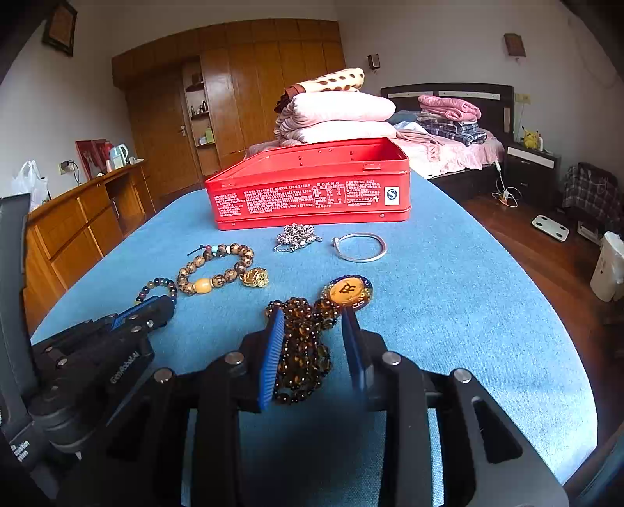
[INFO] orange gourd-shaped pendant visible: no
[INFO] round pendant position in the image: (348, 292)
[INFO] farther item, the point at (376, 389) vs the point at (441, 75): point at (441, 75)
